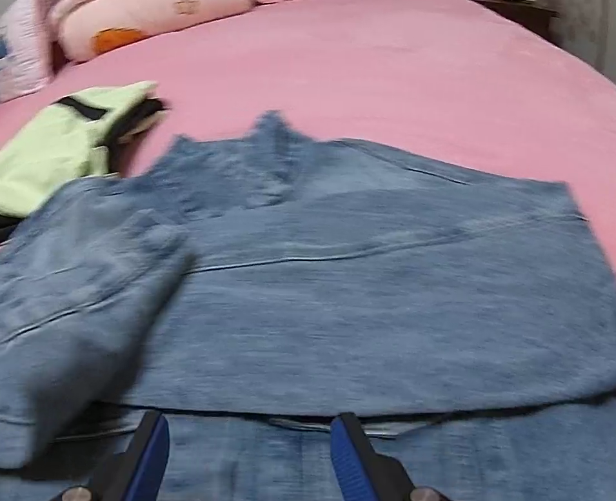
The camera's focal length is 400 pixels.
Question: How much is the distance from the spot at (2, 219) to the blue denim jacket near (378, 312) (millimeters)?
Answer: 422

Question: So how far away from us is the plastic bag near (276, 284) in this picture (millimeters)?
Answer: Not found

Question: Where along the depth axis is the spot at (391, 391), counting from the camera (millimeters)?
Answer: 186

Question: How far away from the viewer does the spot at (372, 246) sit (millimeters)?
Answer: 271

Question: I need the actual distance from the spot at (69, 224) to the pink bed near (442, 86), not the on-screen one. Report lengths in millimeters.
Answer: 480

